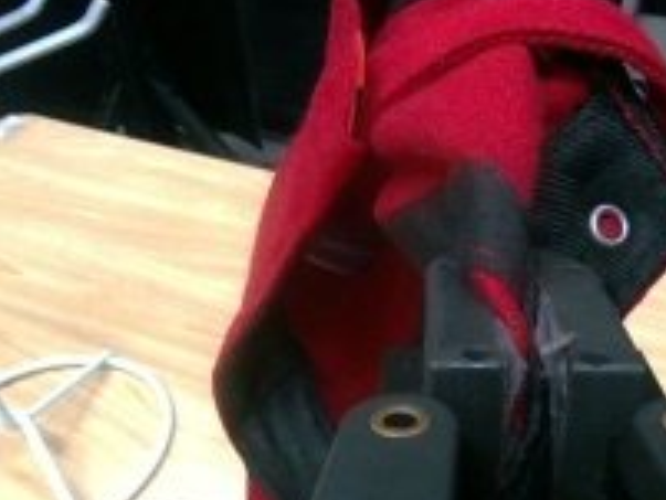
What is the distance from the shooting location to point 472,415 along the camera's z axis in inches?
3.08

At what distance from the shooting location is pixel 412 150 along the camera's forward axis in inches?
4.29

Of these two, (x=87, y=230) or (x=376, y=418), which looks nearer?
(x=376, y=418)

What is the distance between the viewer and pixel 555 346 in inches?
3.28

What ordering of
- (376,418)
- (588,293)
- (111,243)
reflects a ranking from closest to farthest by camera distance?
1. (376,418)
2. (588,293)
3. (111,243)

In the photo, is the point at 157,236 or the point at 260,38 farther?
the point at 260,38

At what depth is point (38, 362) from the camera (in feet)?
1.52

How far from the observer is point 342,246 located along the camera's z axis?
0.14 meters

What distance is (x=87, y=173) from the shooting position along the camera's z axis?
66.6 centimetres

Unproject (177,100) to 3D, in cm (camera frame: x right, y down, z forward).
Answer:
(-33.1, -32.3, 164.1)

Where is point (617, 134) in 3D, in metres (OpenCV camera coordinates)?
(0.048, -0.020, 0.117)

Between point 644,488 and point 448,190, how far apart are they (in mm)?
52

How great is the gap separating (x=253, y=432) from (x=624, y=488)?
75 mm

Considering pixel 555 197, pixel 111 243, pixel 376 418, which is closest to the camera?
pixel 376 418

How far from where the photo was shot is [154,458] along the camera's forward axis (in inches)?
15.35

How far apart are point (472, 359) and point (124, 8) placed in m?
1.64

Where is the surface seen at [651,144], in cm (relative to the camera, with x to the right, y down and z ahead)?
(5.4, -1.8, 11.7)

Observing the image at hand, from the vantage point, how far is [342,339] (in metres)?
0.14

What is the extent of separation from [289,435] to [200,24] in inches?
65.90

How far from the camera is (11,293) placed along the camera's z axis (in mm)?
529

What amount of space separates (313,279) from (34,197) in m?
0.55

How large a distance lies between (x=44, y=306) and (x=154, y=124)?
1.21 meters
